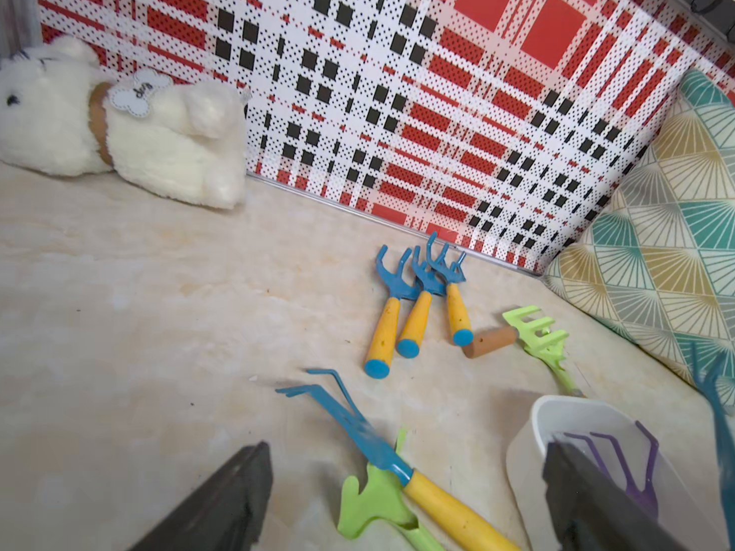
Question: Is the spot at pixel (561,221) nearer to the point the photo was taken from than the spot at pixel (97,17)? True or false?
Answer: false

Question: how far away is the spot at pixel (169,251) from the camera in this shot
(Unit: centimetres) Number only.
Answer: 37.1

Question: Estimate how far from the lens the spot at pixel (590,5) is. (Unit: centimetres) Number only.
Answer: 43.6

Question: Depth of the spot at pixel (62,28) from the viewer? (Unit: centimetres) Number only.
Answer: 47.5

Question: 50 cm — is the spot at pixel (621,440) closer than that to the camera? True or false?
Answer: true

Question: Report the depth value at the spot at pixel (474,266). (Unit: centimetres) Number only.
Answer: 59.0

